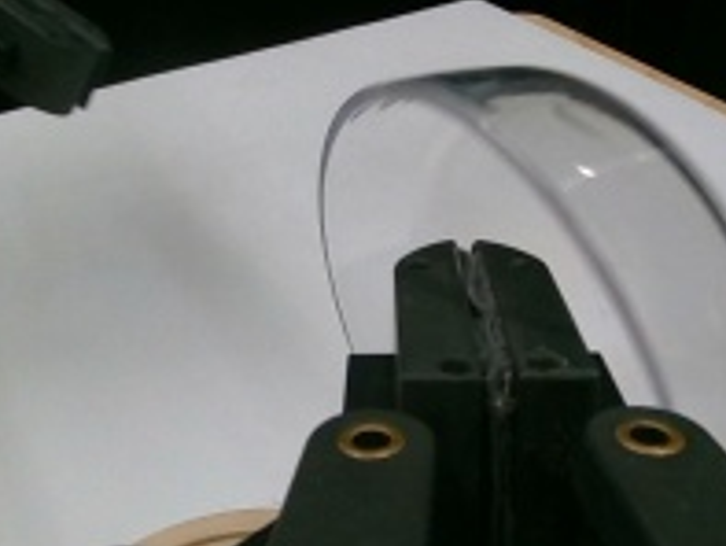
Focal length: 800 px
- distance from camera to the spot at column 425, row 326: 8.9 centimetres
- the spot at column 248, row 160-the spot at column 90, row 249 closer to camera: the spot at column 90, row 249
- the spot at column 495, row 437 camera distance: 8.0 centimetres
